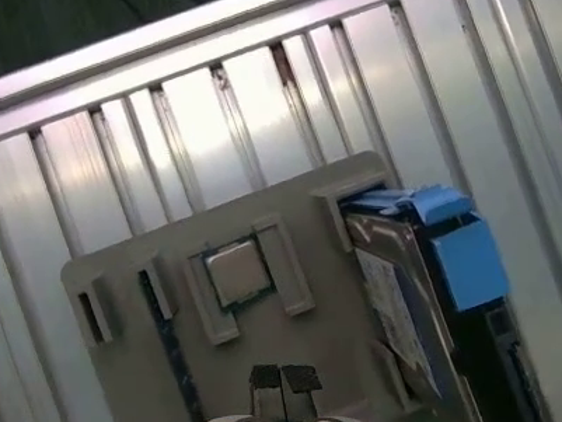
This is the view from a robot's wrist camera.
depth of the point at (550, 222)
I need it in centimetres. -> About 36.2 cm.
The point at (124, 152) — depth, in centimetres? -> About 33.9 cm.
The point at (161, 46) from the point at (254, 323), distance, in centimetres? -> About 18.0 cm.
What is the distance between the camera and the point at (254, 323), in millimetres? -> About 339 mm.
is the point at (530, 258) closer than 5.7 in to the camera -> No.
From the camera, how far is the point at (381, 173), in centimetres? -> About 34.0 cm.
